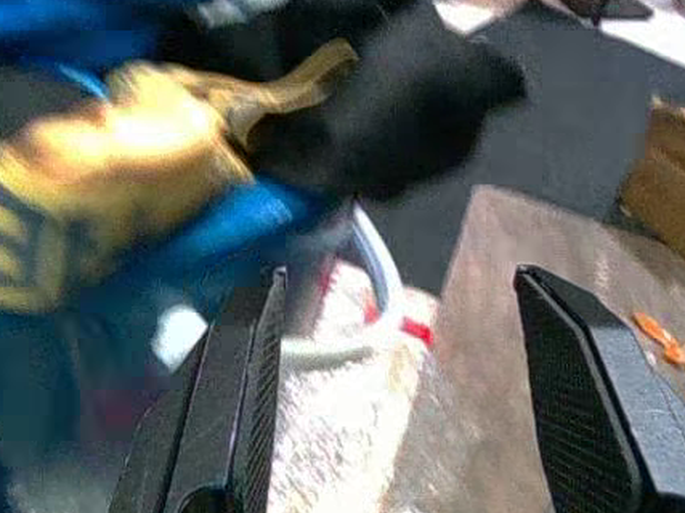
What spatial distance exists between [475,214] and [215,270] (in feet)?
2.918

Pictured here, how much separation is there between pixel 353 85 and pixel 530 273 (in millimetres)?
78

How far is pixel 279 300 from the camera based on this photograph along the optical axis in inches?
4.16

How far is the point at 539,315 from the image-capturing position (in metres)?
0.102

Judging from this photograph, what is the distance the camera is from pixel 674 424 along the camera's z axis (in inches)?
2.95

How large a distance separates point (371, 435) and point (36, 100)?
37.0 cm

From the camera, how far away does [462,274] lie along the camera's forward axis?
0.927m

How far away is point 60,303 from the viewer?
0.151 m

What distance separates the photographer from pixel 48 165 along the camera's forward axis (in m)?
0.116

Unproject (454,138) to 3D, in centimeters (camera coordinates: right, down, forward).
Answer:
(3.1, -3.3, 18.0)

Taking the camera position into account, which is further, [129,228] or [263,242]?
[263,242]

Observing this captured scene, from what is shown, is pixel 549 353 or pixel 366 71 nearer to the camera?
pixel 549 353

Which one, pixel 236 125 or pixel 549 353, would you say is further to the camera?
pixel 236 125

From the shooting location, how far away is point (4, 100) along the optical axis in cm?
14.4

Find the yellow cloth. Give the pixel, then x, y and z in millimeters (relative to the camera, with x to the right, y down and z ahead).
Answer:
(66, 202), at (-51, -10, 119)

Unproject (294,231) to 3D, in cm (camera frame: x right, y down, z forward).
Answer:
(-1.4, -0.7, 18.4)

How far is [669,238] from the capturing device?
3.355ft

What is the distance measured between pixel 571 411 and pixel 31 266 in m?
0.100
